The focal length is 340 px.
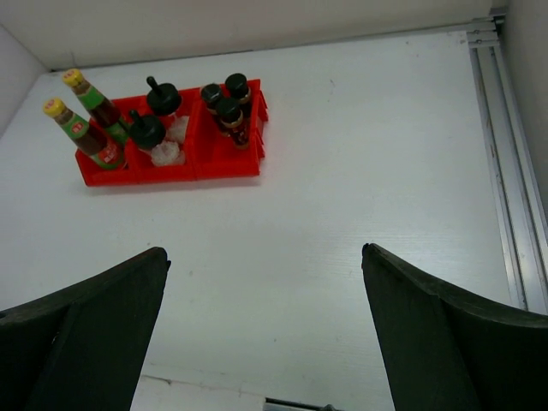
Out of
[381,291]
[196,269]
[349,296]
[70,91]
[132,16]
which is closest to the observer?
[381,291]

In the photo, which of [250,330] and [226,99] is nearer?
[250,330]

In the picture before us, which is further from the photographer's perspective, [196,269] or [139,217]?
[139,217]

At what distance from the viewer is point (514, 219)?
484mm

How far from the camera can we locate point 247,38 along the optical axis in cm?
78.7

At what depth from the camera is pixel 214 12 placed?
74.0 centimetres

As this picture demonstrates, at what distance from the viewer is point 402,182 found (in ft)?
1.800

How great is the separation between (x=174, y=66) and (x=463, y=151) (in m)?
0.676

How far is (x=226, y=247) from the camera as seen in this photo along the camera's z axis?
566mm

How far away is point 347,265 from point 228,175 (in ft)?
0.839

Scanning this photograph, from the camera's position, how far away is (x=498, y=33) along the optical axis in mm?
660

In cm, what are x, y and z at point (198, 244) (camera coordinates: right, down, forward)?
(-13.3, 6.2, 58.0)

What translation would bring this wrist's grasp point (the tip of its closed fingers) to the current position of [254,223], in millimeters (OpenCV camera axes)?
(-30, 8, 426)

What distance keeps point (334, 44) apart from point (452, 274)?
1.771 feet

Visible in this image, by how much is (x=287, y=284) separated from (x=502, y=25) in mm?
657

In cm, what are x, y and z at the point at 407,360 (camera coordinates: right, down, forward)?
(3.9, 4.5, 9.9)

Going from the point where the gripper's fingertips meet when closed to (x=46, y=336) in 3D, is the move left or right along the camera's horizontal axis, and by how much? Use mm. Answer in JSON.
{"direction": "left", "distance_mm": 44}

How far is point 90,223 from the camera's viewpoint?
0.655 m

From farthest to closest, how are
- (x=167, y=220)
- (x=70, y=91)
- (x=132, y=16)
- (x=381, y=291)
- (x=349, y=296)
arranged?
(x=70, y=91) → (x=132, y=16) → (x=167, y=220) → (x=349, y=296) → (x=381, y=291)

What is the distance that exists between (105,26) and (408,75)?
0.714 metres

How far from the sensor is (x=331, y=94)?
67.2 cm

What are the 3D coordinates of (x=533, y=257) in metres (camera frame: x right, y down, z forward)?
(0.353, 0.067, 0.457)

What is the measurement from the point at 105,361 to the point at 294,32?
79.6 cm

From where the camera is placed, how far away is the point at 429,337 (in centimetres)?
8.5

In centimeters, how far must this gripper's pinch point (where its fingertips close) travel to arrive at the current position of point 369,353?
36.7

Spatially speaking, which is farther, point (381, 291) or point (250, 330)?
point (250, 330)

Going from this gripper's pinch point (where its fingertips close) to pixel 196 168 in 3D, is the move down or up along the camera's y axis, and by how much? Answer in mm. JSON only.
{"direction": "up", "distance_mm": 90}
